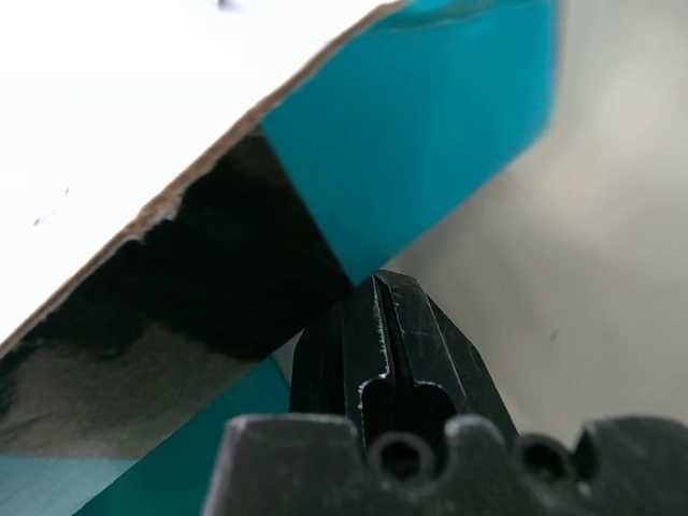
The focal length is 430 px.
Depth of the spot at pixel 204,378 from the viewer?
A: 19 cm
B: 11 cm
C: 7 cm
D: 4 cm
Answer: C: 7 cm
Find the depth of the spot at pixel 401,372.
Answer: 6 cm
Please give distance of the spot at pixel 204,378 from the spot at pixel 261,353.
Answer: 1 cm
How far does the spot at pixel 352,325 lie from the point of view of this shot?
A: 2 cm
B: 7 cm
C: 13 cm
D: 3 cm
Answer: B: 7 cm
